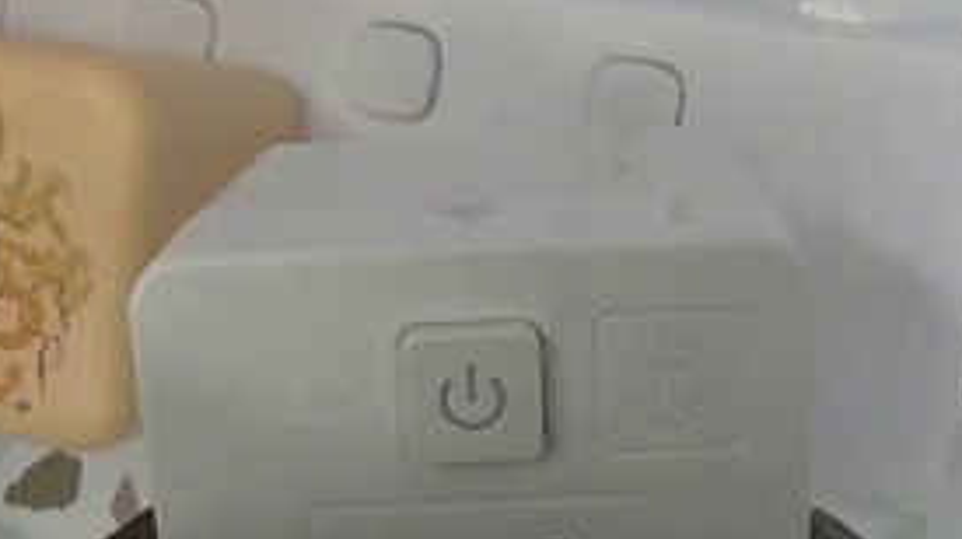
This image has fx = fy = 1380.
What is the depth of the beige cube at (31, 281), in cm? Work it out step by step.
Actual span ≈ 5.5 cm
Opposite edges: (13, 437), (59, 44)
Apparent span = √((59 − 13)² + (437 − 44)²) = 396 px
Depth = focal length × actual span / apparent span = 1380 × 5.5 / 396 = 19.2 cm
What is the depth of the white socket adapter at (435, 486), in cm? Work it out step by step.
Actual span ≈ 5.7 cm
Opposite edges: (154, 497), (808, 472)
Apparent span = √((808 − 154)² + (497 − 472)²) = 654 px
Depth = focal length × actual span / apparent span = 1380 × 5.7 / 654 = 12.0 cm
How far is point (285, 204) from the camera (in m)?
0.13
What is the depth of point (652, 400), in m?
0.12
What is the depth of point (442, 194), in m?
0.14
